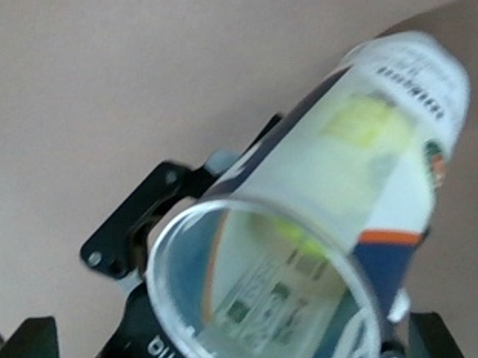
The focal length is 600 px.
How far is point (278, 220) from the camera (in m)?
0.170
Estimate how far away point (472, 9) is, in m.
0.322
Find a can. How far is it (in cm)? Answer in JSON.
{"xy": [275, 275], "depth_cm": 21.7}
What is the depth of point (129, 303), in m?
0.251
